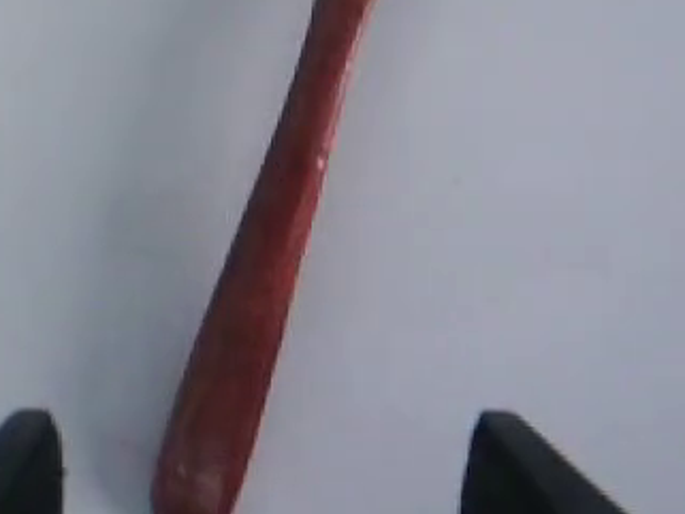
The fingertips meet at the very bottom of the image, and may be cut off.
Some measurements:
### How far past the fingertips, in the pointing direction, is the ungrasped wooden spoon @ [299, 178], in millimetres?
65 mm

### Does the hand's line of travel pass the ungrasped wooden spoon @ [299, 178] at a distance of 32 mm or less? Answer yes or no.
Yes

